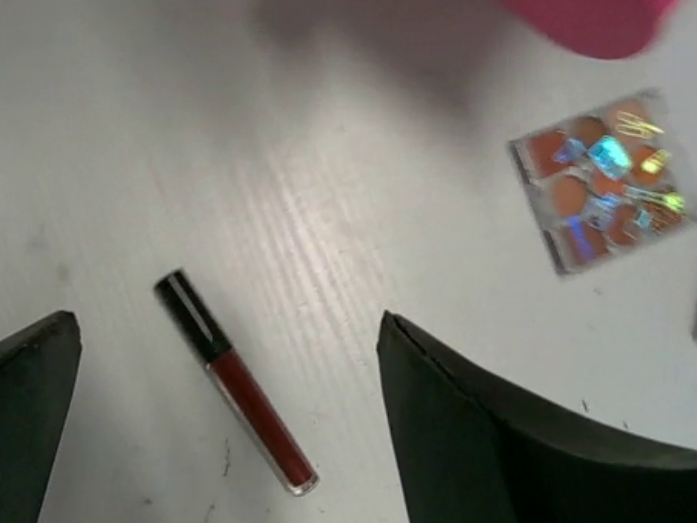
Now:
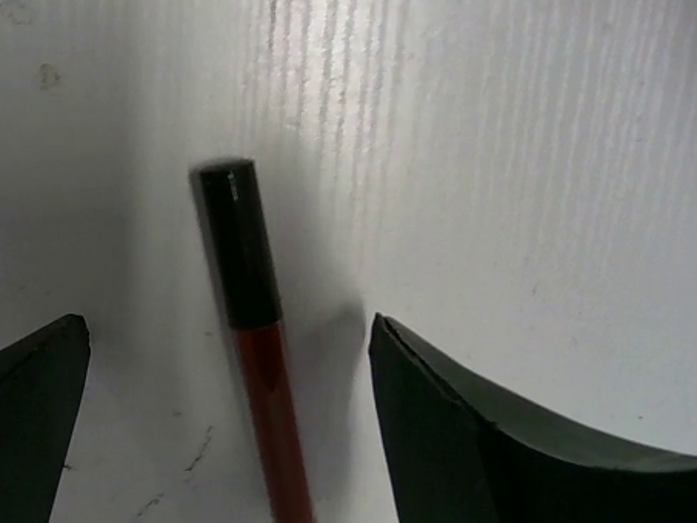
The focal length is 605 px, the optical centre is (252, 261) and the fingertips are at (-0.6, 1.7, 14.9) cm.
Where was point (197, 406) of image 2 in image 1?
[213, 430]
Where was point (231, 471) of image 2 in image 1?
[251, 467]
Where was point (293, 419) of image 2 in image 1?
[266, 399]
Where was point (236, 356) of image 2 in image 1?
[221, 387]
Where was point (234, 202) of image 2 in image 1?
[176, 290]
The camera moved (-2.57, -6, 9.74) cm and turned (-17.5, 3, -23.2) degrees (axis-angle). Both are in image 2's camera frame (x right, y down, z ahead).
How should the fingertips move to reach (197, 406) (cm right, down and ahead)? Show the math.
In image 1: (213, 430)
Lens distortion: small
Corrected for the turn = (213, 430) rotated by (17.5, -3, 23.2) degrees = (158, 212)
Shift in y = 212 - 406 = -194 px
Pixels from centre = 212 - 261 = -49 px
Depth = (focal length * move down - pixels from centre * move ahead) / shift = (605 * (-6) - (-49) * 9.74) / (-194) = (-3630 - (-477.26)) / (-194) = -3152.74 / (-194) = 16.3 cm
Right of the camera = (x - centre x) * depth / focal length = (197 - 252) * 16.3 / 605 = -1.5 cm
Down from the camera = (y - centre y) * depth / focal length = (406 - 261) * 16.3 / 605 = 3.9 cm
From the fingertips = (right, down, depth) - fingertips = (-1.5, 3.9, 16.3) - (-0.6, 1.7, 14.9) = (-0.9, 2.2, 1.4) cm
If I closed now, would that point be between the fingertips? no
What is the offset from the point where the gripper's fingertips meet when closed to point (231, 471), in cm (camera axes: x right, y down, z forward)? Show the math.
In image 1: (251, 467)
Lens distortion: small
Corrected for the turn = (251, 467) rotated by (17.5, -3, 23.2) degrees = (179, 258)
Shift in y = 258 - 471 = -213 px
Pixels from centre = 258 - 261 = -3 px
Depth = (focal length * move down - pixels from centre * move ahead) / shift = (605 * (-6) - (-3) * 9.74) / (-213) = (-3630 - (-29.22)) / (-213) = -3600.78 / (-213) = 16.9 cm
Right of the camera = (x - centre x) * depth / focal length = (231 - 252) * 16.9 / 605 = -0.6 cm
Down from the camera = (y - centre y) * depth / focal length = (471 - 261) * 16.9 / 605 = 5.9 cm
From the fingertips = (right, down, depth) - fingertips = (-0.6, 5.9, 16.9) - (-0.6, 1.7, 14.9) = (0.0, 4.2, 2.0) cm
If I closed now, would that point be between the fingertips? no
